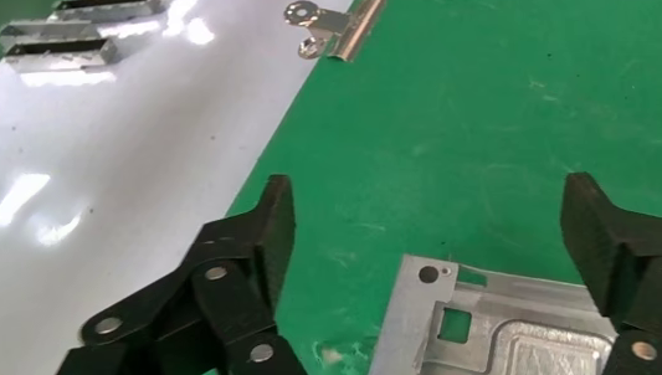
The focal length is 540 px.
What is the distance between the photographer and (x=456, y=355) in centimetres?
22.7

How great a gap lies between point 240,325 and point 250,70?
503 millimetres

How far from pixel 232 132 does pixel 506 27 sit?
277mm

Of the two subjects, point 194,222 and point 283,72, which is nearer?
point 194,222

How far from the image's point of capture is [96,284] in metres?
0.444

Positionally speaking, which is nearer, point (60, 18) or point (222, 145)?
point (222, 145)

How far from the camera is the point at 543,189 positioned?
0.872 ft

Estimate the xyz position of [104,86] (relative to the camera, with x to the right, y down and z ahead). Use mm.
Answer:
(-244, -111, 613)

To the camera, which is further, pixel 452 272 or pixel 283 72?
pixel 283 72

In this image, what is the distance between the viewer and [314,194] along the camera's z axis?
0.977 feet

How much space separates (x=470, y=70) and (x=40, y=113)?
0.483 metres

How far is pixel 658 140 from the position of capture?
0.266 metres

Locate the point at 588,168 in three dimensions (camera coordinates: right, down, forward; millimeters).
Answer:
(133, -10, 267)

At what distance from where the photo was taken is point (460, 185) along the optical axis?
10.99 inches

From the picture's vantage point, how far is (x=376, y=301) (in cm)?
25.1

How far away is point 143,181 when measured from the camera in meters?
0.506

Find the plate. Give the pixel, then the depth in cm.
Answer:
(521, 348), 22.1 cm

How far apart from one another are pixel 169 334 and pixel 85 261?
39.1cm
